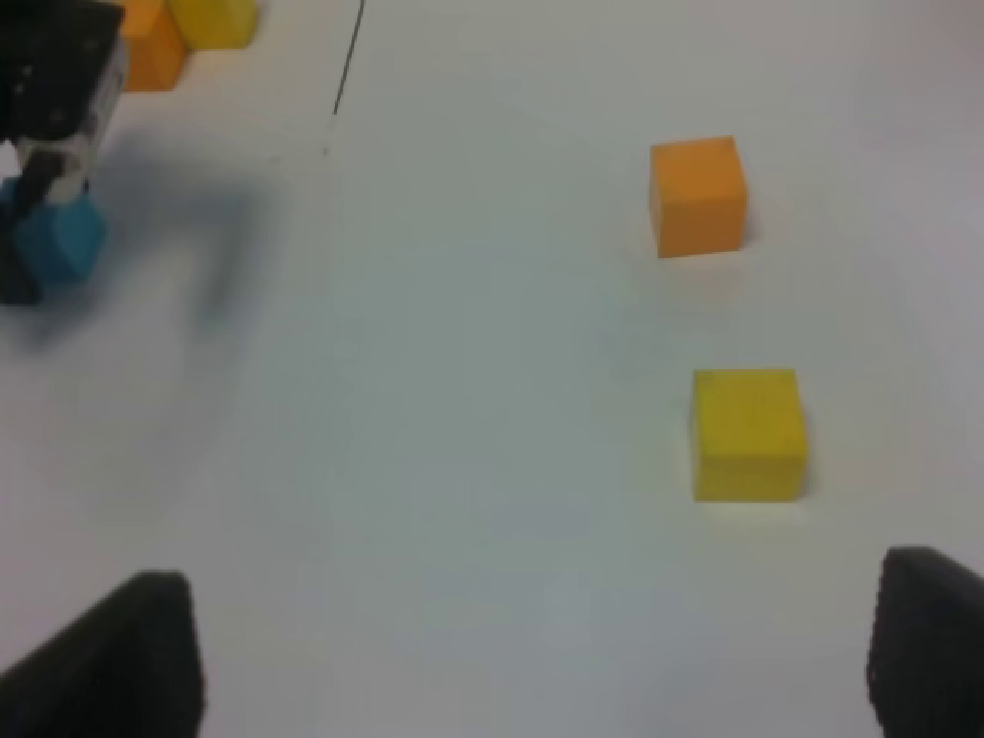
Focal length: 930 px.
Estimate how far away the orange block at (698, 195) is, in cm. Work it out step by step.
Physical size: about 5.1 cm
Endpoints: (692, 142), (705, 252)
Size in the image = sqrt((705 - 692)^2 + (252 - 142)^2) = 111 px
Distance from the camera = focal length * physical size / size in the image = 930 * 5.1 / 111 = 42.7 cm
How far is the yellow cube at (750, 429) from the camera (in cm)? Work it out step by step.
Physical size: about 4.9 cm
Endpoints: (750, 371), (750, 500)
Size in the image = 500 - 371 = 129 px
Distance from the camera = focal length * physical size / size in the image = 930 * 4.9 / 129 = 35.3 cm
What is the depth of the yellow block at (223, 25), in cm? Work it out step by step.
Physical size: about 4.4 cm
Endpoints: (179, 25), (255, 25)
Size in the image = 255 - 179 = 76 px
Distance from the camera = focal length * physical size / size in the image = 930 * 4.4 / 76 = 53.8 cm
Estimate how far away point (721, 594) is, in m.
0.343
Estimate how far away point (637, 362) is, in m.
0.410
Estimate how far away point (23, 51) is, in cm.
35.3
